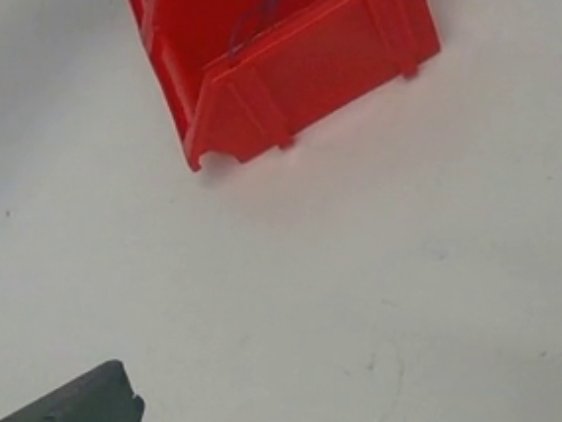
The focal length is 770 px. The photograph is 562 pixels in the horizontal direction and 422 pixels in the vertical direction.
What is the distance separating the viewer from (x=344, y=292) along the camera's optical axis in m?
0.415

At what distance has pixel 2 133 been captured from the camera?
2.026ft

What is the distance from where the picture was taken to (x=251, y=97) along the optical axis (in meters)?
0.450

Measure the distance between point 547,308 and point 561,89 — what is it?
0.139 meters

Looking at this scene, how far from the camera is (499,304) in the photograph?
0.374 meters

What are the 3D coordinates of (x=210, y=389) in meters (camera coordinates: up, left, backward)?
(-0.097, 0.038, -0.416)

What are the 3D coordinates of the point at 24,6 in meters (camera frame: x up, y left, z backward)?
(0.173, 0.218, -0.705)

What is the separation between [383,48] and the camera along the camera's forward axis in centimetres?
46.4

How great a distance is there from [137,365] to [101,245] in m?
0.098

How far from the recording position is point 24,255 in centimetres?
53.2

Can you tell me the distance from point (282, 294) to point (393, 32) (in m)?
0.165

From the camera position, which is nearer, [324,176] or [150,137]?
[324,176]

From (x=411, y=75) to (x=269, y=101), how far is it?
92 millimetres

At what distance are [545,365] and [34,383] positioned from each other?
0.975 feet

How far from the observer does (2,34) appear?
0.694 metres

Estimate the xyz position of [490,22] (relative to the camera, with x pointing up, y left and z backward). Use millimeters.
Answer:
(118, -131, -482)

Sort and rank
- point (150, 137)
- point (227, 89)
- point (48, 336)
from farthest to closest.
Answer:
point (150, 137), point (48, 336), point (227, 89)

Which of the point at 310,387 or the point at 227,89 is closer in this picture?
the point at 310,387

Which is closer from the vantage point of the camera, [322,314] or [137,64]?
[322,314]

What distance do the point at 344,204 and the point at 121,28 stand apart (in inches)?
10.95

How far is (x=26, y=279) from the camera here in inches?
20.42

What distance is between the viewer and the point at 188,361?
1.416ft

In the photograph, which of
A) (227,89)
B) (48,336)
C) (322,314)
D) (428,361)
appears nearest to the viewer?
(428,361)
